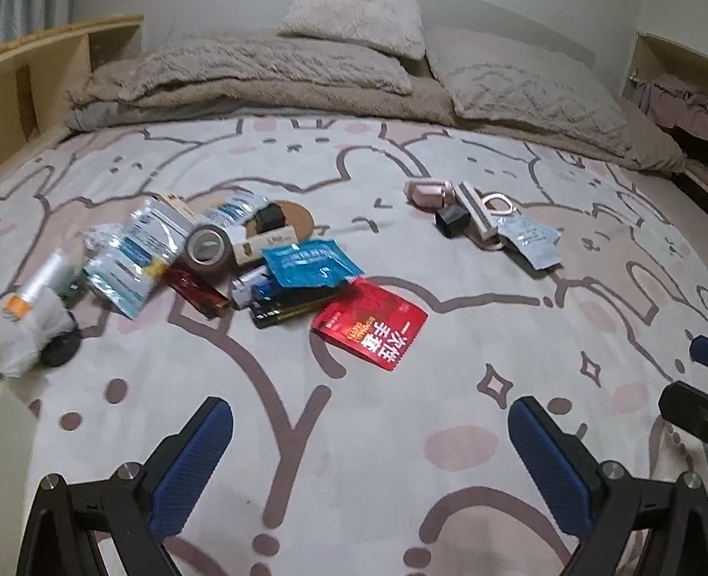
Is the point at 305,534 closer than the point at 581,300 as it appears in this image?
Yes

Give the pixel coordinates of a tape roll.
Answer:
[207,249]

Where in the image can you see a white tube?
(38, 284)

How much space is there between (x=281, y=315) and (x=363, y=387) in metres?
0.080

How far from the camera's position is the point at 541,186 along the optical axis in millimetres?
484

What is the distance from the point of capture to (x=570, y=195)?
480 mm

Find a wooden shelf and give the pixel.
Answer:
(22, 66)

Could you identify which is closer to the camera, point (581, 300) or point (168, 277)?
point (168, 277)

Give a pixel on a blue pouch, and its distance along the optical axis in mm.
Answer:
[309, 260], 248 mm

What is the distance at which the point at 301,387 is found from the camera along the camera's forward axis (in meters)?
0.199

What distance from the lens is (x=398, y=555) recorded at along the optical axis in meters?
0.125

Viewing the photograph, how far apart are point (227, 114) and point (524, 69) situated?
0.770 meters

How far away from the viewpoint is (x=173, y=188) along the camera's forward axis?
0.374 metres

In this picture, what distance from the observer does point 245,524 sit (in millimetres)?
132

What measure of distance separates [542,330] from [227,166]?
0.435m

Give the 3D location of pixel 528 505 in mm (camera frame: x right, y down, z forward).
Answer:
(100, 124, 141)

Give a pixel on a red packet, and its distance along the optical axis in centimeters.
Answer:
(371, 322), 23.7 centimeters

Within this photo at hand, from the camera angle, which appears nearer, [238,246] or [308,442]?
[308,442]

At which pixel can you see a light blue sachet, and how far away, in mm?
[529, 241], 309 mm

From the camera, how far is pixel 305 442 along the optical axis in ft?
0.562

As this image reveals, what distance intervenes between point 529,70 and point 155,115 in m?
0.949

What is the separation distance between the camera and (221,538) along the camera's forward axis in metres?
0.123

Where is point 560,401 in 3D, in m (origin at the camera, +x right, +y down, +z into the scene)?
(0.149, 0.080, 0.195)
